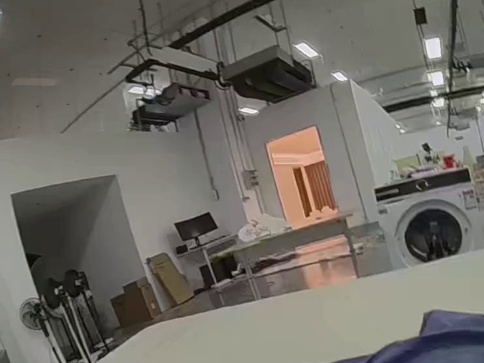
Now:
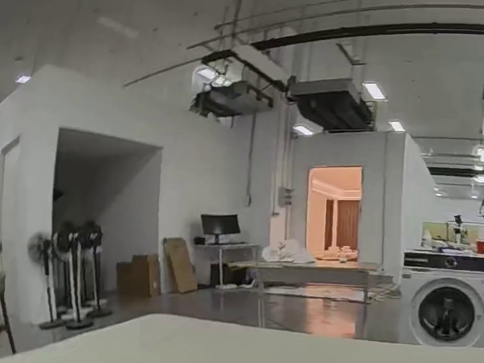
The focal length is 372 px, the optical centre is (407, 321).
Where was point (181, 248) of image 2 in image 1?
[166, 262]
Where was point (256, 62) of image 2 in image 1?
[180, 61]
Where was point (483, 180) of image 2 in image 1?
[441, 103]
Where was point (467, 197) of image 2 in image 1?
[431, 125]
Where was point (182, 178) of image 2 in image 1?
[145, 197]
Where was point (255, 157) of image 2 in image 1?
[209, 152]
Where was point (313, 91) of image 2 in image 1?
[244, 69]
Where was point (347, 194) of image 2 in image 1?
[311, 157]
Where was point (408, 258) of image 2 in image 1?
[379, 193]
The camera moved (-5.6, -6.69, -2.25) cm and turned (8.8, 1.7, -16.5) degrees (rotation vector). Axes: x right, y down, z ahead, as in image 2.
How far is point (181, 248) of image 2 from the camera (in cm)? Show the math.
Match in image 1: (166, 262)
Lens distortion: too large to triangulate
Depth ≈ 520.1 cm
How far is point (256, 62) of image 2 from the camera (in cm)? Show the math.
Match in image 1: (180, 61)
Lens distortion: too large to triangulate
Depth ≈ 407.0 cm
